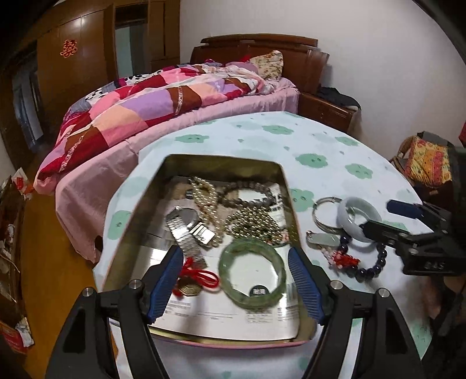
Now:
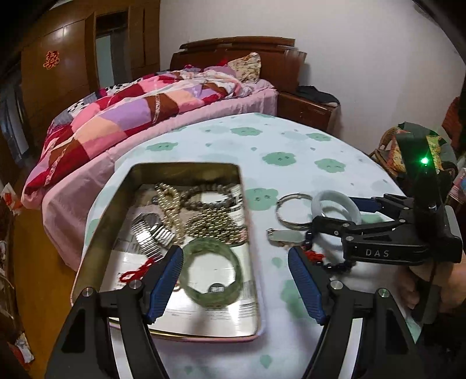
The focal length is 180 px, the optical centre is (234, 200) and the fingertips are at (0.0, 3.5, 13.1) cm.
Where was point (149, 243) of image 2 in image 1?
[187, 241]
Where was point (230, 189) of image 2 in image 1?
[269, 188]
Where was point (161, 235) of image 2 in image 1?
[199, 232]
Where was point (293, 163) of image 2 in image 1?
[325, 166]
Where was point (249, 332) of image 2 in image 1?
[291, 335]
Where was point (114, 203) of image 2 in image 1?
[146, 195]
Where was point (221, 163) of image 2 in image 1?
[262, 160]
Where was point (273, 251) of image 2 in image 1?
[312, 254]
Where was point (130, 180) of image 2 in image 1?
[162, 171]
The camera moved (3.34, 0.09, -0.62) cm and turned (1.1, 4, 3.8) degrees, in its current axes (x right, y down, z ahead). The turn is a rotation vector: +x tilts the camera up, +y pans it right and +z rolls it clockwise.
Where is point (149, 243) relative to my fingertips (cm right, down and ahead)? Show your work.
Match in image 1: (187, 241)
Lens distortion: too large to triangulate
Estimated depth ≈ 15.8 cm
Right of the camera ≈ -8.4 cm
Down from the camera ≈ 4.2 cm
Offset = (right, down, depth) − fingertips = (-8.4, 4.2, 15.8) − (0.0, 3.5, 13.1) = (-8.4, 0.7, 2.7) cm
If I closed now, would that point be between the fingertips? no
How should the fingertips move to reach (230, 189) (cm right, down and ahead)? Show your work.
Match in image 1: (269, 188)
Lens distortion: small
With the camera's turn undone = (269, 188) rotated by (-1.1, -4, -3.8) degrees = (255, 190)
Shift in x = 255 − 230 = 25 px
Pixels from centre = 255 − 234 = 21 px
Depth = (focal length × move right − pixels from centre × move ahead) ÷ shift = (180 × 3.34 − 21 × (-0.62)) ÷ 25 = (601.2 − (-13.02)) ÷ 25 = 614.22 ÷ 25 = 24.6 cm
Right of the camera = (x − centre x) × depth ÷ focal length = (230 − 234) × 24.6 ÷ 180 = -0.5 cm
Down from the camera = (y − centre y) × depth ÷ focal length = (189 − 200) × 24.6 ÷ 180 = -1.5 cm
Offset = (right, down, depth) − fingertips = (-0.5, -1.5, 24.6) − (0.0, 3.5, 13.1) = (-0.5, -5.0, 11.5) cm
If I closed now, would that point be between the fingertips? no
